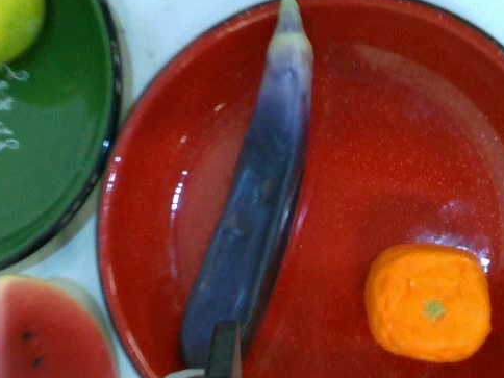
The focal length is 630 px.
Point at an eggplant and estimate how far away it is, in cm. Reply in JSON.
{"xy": [250, 197], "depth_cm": 31.9}
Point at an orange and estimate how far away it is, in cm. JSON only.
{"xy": [430, 301], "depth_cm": 28.1}
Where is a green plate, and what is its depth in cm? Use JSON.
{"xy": [22, 185], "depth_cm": 39.0}
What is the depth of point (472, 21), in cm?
33.6
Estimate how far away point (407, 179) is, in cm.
33.7
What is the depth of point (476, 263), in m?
0.285
